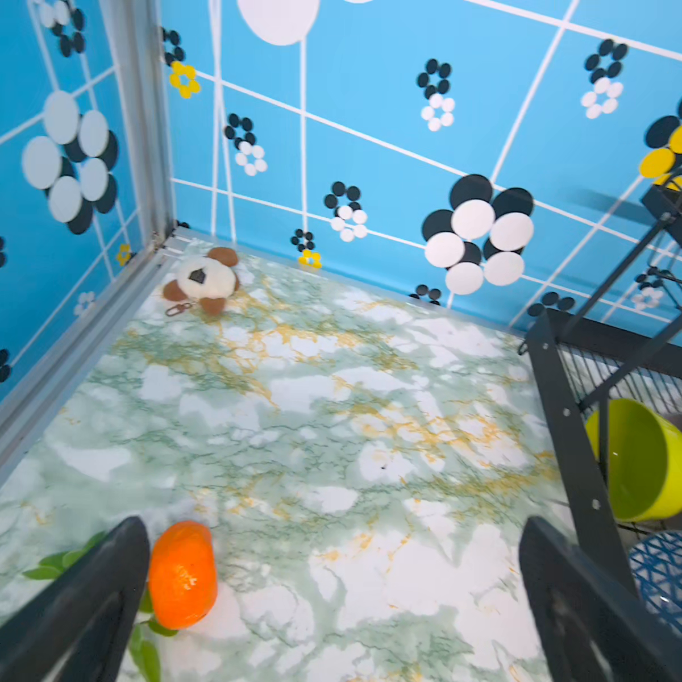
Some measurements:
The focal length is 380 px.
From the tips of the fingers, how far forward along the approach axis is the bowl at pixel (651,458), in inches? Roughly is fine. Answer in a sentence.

The forward distance from the fingertips along the gripper's axis to the bowl at pixel (651,458) is 8 in.

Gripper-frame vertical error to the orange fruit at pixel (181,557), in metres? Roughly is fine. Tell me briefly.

You'd move 0.17 m down.

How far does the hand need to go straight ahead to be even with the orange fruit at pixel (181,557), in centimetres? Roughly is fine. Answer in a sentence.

The approach depth from the fingertips to the orange fruit at pixel (181,557) is about 10 cm.

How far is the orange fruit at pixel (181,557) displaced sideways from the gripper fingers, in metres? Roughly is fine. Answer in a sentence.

The side-to-side move that centers the gripper on the orange fruit at pixel (181,557) is 0.10 m to the left.

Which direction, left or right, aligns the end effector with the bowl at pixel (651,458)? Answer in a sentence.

The side of the gripper that the bowl at pixel (651,458) is on is the right.

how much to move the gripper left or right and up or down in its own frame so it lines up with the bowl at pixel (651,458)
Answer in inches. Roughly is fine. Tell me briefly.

Move 13 in to the right and 8 in down.

